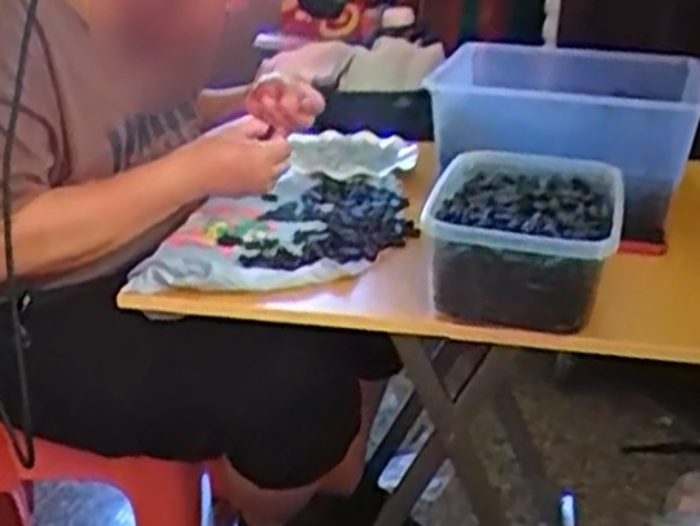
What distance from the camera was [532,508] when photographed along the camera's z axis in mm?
1411

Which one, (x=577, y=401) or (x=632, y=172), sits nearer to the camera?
(x=632, y=172)

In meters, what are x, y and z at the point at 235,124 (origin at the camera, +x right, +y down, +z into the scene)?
(-0.122, -0.147, 1.044)

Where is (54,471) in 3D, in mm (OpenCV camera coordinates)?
(-316, 223, 1049)

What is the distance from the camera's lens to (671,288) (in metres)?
1.009

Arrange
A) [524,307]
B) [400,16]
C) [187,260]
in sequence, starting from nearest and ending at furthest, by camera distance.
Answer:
[524,307] < [187,260] < [400,16]

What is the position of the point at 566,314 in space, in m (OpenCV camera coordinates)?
(0.175, 0.042, 0.801)

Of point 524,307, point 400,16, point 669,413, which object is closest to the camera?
point 524,307

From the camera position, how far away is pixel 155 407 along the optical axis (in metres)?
0.988

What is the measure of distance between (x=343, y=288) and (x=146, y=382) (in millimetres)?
236

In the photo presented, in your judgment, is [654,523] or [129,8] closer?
[129,8]

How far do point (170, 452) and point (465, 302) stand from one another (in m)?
0.354

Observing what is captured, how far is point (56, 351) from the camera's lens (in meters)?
1.026

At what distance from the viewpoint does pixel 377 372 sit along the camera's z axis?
3.631 feet

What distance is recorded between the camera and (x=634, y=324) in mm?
1030

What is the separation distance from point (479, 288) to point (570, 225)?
100mm

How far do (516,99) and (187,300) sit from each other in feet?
1.354

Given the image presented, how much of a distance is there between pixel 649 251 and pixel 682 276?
4.4cm

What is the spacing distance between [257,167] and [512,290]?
0.352m

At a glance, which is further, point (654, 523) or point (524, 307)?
point (654, 523)

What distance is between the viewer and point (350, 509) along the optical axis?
4.174 ft

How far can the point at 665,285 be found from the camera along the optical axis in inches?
39.58

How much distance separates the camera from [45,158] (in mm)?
949
